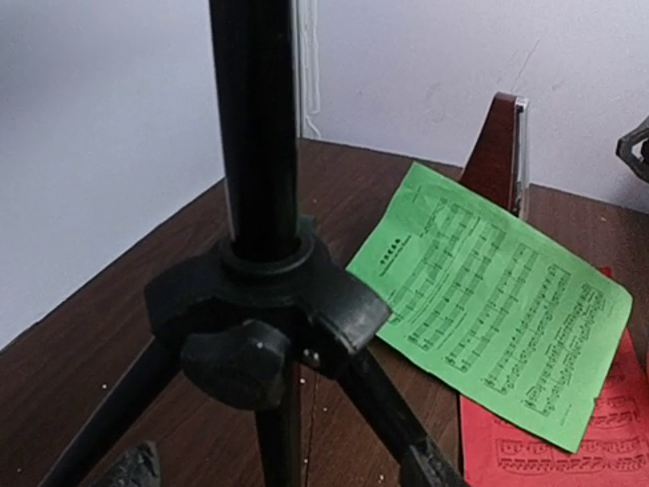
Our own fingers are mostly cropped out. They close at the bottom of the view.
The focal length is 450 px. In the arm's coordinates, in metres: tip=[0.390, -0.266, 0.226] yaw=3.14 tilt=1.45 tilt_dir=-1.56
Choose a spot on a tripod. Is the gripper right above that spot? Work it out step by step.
Tripod: pixel (260, 306)
Spot straight below the gripper: below the picture
Offset right in the picture ≈ -0.004 m
Offset up in the picture ≈ 0.034 m
Picture right, in the arm's axes = (cos(yaw), sin(yaw)) = (cos(3.14), sin(3.14)) = (-1.000, 0.002)
Picture up, in the arm's axes = (-sin(yaw), cos(yaw)) = (-0.002, -1.000)
Move = offset right × picture right + offset up × picture up = -0.004 × (-1.000, 0.002) + 0.034 × (-0.002, -1.000) = (0.004, -0.034) m
Goal = tip + move = (0.390, -0.266) + (0.004, -0.034) = (0.394, -0.300) m
Distance to move = √(0.004² + (-0.034)²) = 0.034 m
Lined up (within 0.02 m)? 0.034 ≥ 0.02, so no
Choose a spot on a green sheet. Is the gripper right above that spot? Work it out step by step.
Green sheet: pixel (500, 312)
Spot straight below the gripper: below the picture
Offset right in the picture ≈ 0.206 m
Offset up in the picture ≈ 0.258 m
Picture right, in the arm's axes = (cos(yaw), sin(yaw)) = (cos(3.14), sin(3.14)) = (-1.000, 0.002)
Picture up, in the arm's axes = (-sin(yaw), cos(yaw)) = (-0.002, -1.000)
Move = offset right × picture right + offset up × picture up = 0.206 × (-1.000, 0.002) + 0.258 × (-0.002, -1.000) = (-0.207, -0.258) m
Goal = tip + move = (0.390, -0.266) + (-0.207, -0.258) = (0.183, -0.524) m
Distance to move = √((-0.207)² + (-0.258)²) = 0.331 m
Lined up (within 0.02 m)? 0.331 ≥ 0.02, so no
